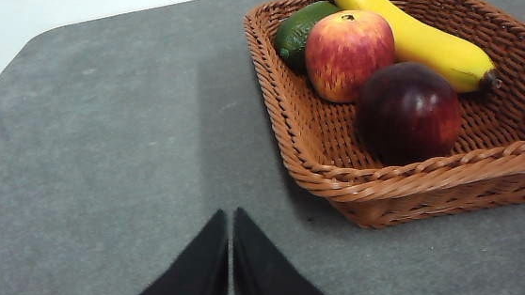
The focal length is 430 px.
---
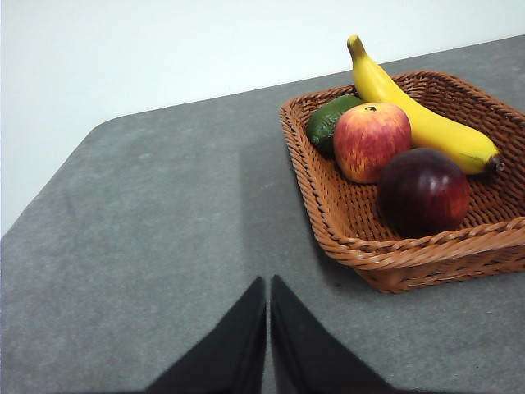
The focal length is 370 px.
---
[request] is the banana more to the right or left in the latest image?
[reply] right
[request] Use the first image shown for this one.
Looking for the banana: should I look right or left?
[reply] right
